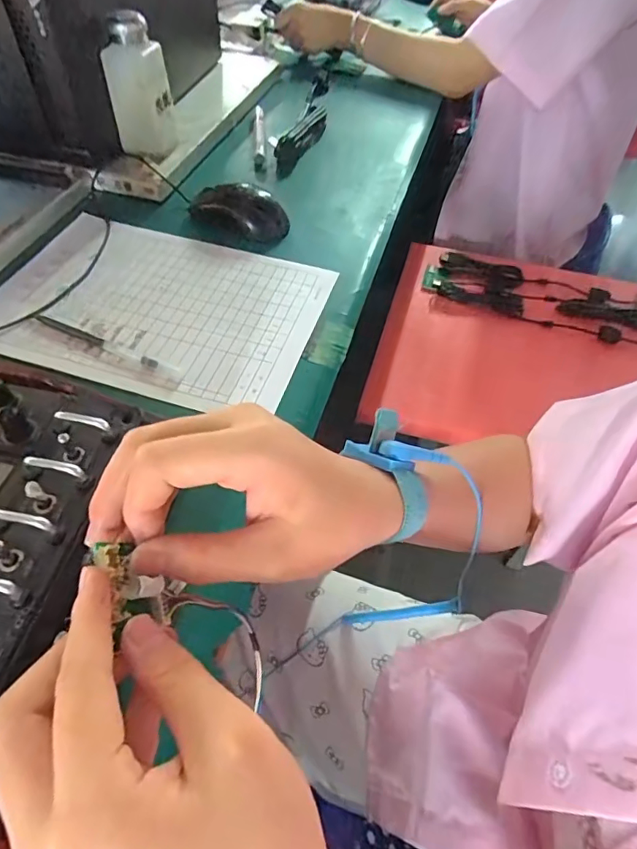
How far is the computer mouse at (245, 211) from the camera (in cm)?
55.6
